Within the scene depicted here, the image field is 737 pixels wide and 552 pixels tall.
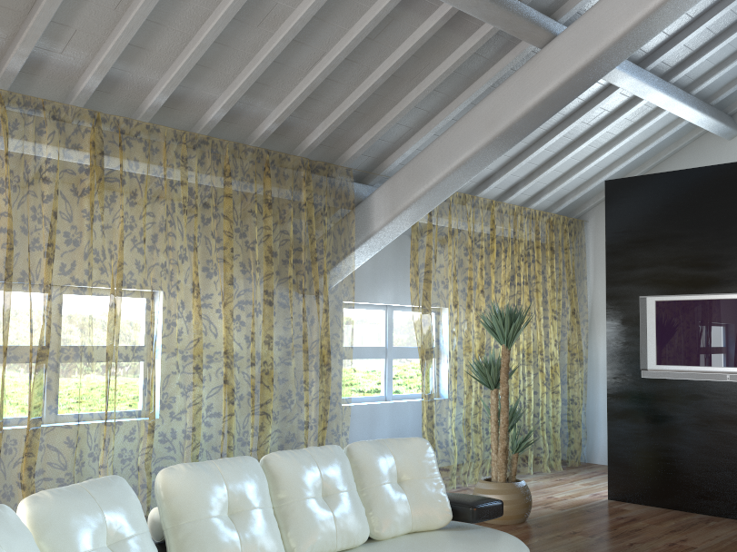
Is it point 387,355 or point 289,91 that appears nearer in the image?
point 289,91

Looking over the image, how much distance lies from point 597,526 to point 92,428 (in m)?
5.90

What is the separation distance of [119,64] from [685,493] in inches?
194

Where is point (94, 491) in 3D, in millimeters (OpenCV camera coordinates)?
(-887, 698, 2625)

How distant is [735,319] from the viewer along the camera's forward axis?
577 centimetres

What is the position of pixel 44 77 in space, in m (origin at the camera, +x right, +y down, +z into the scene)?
(-1.81, -1.11, 4.55)

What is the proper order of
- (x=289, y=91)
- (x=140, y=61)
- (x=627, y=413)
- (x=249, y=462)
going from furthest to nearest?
(x=627, y=413) → (x=289, y=91) → (x=140, y=61) → (x=249, y=462)

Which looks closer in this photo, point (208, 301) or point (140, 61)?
point (140, 61)

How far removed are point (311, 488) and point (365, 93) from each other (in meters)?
3.07

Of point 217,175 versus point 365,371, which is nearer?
point 365,371

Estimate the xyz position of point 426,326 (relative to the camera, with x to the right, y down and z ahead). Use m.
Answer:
(1.69, 1.46, 23.32)

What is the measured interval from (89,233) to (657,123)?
640 cm

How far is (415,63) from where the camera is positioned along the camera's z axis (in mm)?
5459

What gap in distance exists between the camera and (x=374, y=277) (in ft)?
24.7

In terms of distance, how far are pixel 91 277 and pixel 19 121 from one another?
2.60 m

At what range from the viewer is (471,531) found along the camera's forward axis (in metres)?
3.67

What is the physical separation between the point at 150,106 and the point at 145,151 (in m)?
5.22

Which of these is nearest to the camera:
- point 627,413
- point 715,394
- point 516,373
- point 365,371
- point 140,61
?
point 140,61

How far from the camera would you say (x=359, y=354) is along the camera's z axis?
7.53 m

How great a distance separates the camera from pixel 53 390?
9295 millimetres

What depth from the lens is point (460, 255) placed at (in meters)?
13.6

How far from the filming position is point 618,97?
6729 millimetres

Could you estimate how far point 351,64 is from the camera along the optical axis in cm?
527
